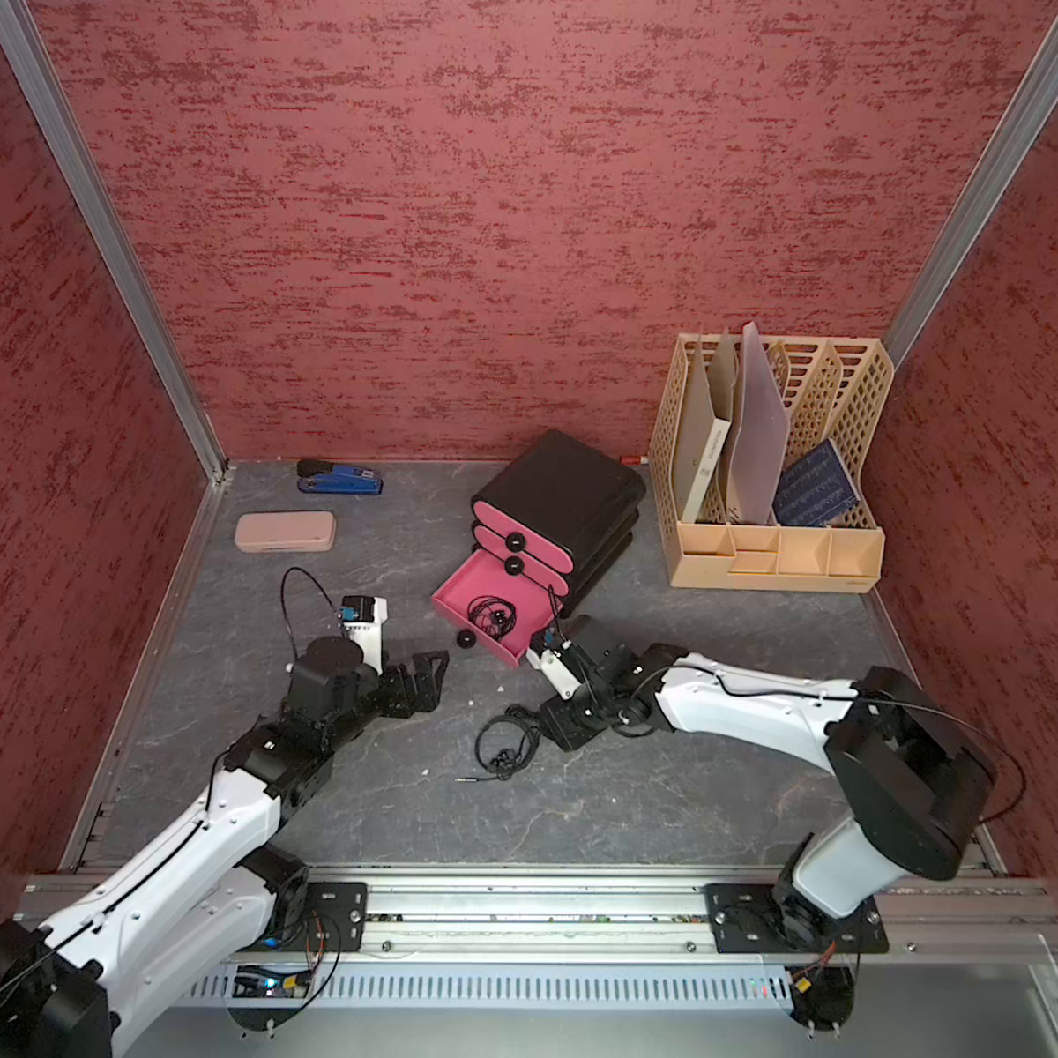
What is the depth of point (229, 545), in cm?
109.4
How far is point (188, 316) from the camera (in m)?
1.03
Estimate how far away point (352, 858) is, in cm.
79.8
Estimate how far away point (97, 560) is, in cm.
90.5
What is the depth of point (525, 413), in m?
1.18
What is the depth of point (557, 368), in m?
1.10
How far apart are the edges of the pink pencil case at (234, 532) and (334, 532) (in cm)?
17.3
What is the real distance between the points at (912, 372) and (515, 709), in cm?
83.2
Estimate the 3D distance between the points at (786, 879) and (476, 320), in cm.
85.2
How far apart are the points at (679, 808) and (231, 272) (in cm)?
99.9
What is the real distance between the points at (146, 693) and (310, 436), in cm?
52.9
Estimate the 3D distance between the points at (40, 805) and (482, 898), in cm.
56.2
